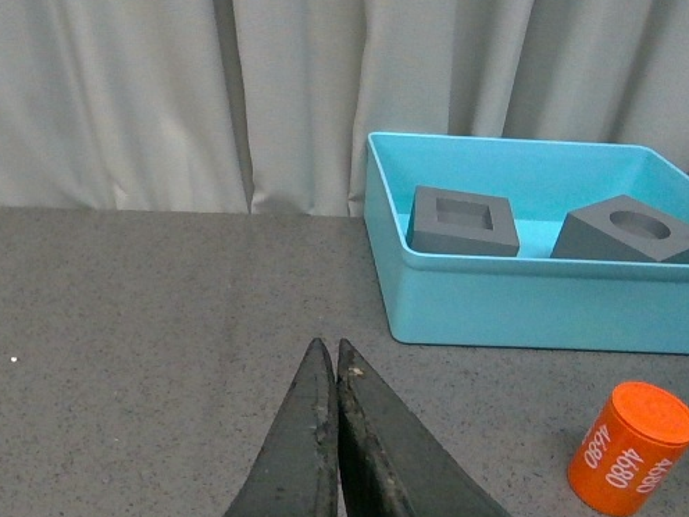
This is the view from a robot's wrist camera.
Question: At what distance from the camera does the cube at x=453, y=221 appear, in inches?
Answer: 21 in

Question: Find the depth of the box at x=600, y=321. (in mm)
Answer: 466 mm

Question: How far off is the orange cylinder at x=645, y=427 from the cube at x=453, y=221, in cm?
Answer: 24 cm

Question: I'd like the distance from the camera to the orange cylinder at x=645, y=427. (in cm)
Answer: 33 cm

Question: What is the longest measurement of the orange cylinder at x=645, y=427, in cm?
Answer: 9 cm

